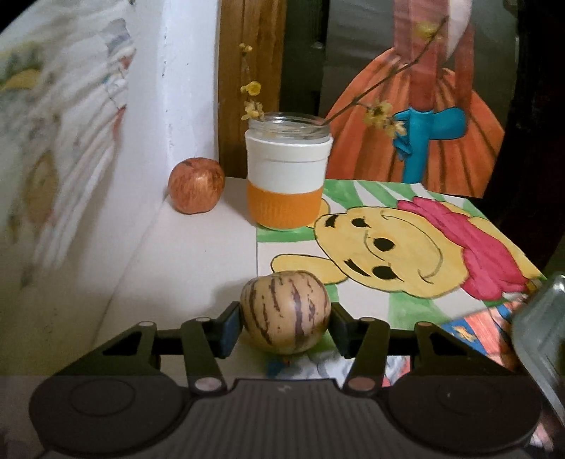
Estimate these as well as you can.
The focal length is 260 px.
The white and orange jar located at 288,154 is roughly 7.3 cm across.
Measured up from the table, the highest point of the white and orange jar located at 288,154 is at 10.5 cm.
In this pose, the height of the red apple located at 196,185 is 5.3 cm.
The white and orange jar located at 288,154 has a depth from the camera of 21.6 cm.
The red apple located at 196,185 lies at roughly 25.1 cm from the camera.
